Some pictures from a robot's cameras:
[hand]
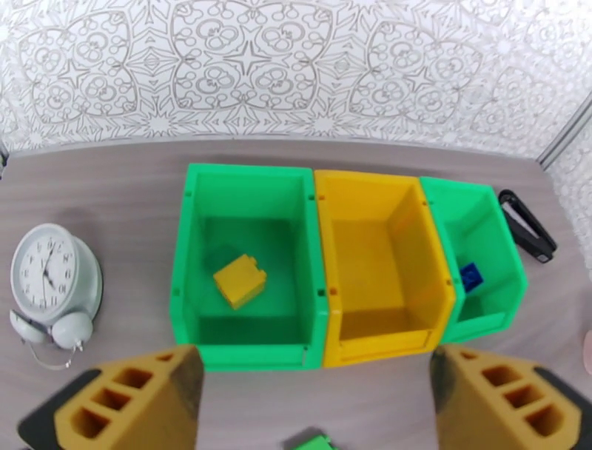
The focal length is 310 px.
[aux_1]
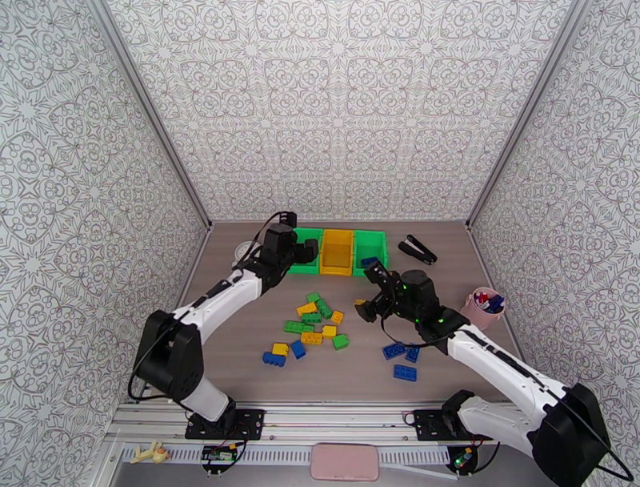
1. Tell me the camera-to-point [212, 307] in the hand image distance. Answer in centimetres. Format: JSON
{"estimate_cm": 28.2}
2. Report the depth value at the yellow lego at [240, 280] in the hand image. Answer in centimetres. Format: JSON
{"estimate_cm": 27.0}
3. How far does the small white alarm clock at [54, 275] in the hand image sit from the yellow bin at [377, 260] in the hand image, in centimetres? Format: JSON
{"estimate_cm": 35.3}
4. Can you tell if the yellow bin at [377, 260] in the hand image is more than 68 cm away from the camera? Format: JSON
{"estimate": false}
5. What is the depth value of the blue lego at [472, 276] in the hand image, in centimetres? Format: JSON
{"estimate_cm": 33.9}
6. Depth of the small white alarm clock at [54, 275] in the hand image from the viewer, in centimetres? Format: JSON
{"estimate_cm": 20.9}
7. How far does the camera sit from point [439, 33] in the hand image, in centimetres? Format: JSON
{"estimate_cm": 33.3}
